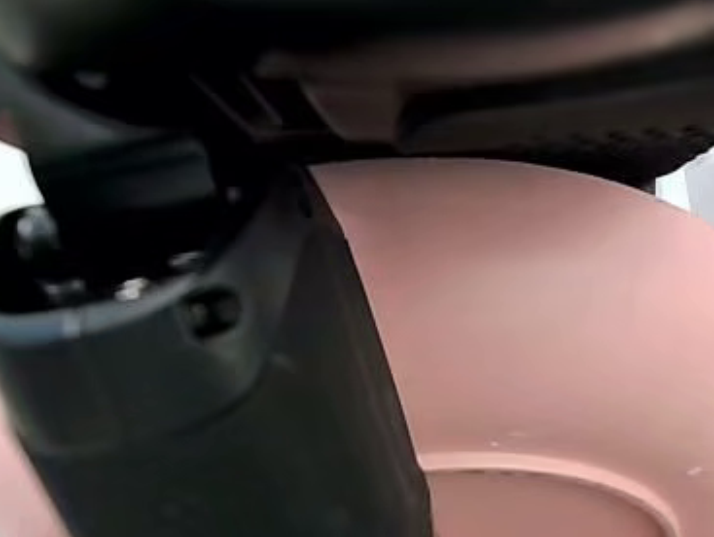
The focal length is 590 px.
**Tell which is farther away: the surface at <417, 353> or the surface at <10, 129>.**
surface at <417, 353>

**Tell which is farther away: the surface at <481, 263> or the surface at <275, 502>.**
surface at <481, 263>

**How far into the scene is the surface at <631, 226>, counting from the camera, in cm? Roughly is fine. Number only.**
9

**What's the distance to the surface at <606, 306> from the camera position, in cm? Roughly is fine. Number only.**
9

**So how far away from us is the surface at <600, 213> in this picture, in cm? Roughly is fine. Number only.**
9

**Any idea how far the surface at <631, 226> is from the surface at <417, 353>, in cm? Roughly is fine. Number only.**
4

